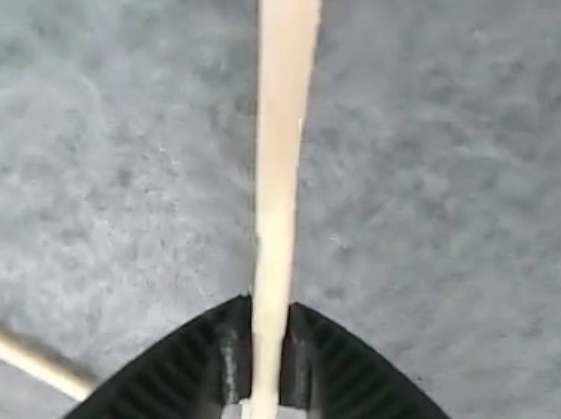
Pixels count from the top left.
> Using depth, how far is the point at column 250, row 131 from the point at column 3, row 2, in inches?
~2in
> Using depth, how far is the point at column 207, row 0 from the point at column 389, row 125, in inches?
~2in
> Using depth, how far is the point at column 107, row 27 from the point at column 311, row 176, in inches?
~2in
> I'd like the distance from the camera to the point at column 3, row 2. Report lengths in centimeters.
~14cm
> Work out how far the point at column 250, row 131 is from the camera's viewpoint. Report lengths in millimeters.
~160mm
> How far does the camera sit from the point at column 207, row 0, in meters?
~0.14m
